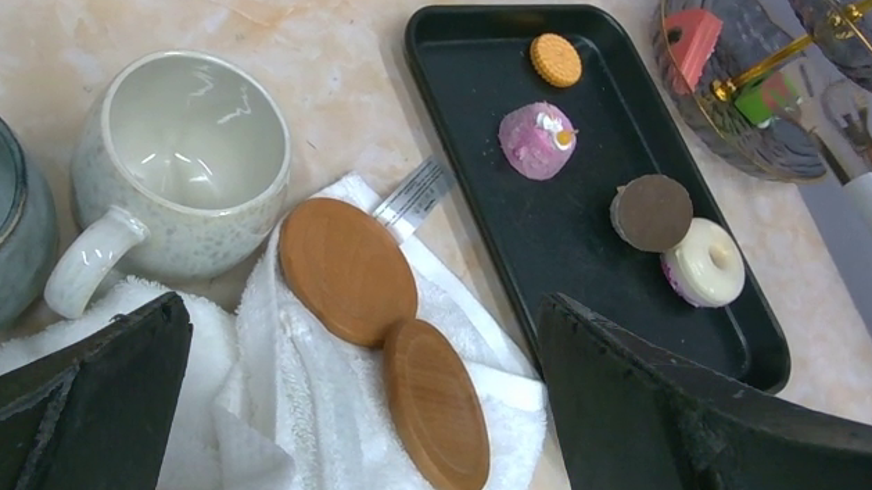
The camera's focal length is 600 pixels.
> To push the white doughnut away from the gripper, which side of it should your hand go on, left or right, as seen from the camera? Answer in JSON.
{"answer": "left"}
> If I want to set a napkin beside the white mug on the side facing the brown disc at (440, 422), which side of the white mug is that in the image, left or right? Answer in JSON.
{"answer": "right"}
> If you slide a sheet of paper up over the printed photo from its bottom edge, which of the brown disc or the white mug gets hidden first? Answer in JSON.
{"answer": "the brown disc"}
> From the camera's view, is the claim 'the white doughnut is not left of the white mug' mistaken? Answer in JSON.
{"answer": "no"}
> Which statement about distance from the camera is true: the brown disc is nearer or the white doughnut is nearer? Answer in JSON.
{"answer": "the brown disc is nearer"}
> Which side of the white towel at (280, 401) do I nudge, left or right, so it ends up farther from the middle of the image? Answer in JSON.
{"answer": "right"}
